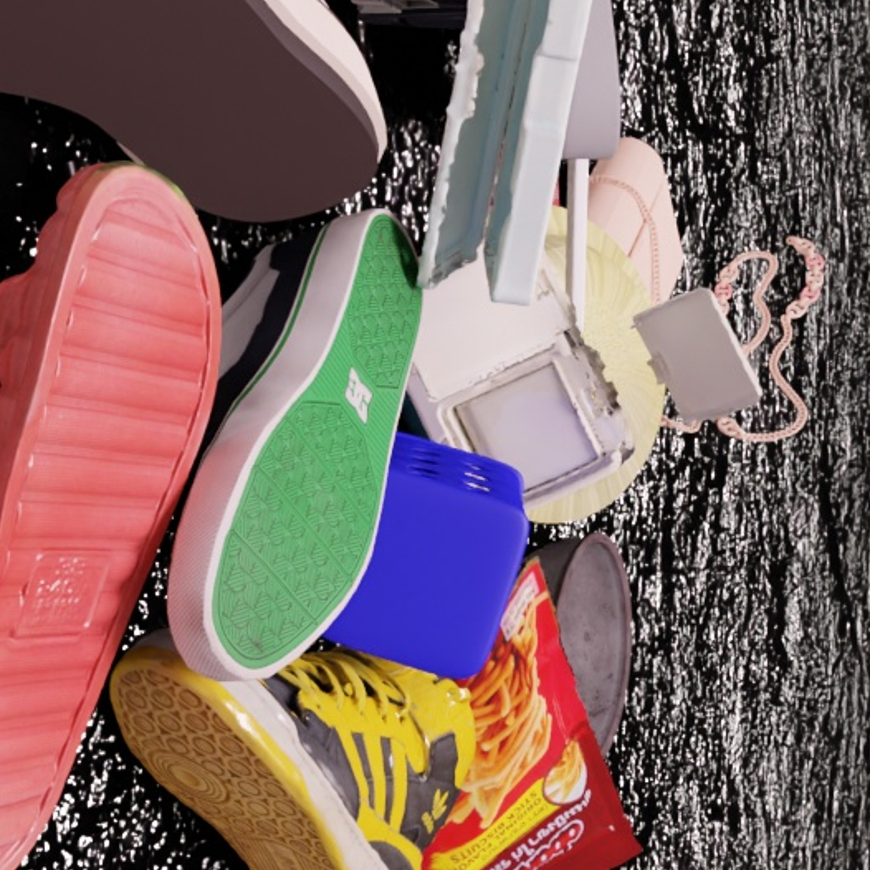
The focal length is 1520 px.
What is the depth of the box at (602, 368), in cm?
75.0
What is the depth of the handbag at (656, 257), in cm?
102.2
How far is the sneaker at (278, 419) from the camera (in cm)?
61.2
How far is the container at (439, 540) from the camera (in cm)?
69.6
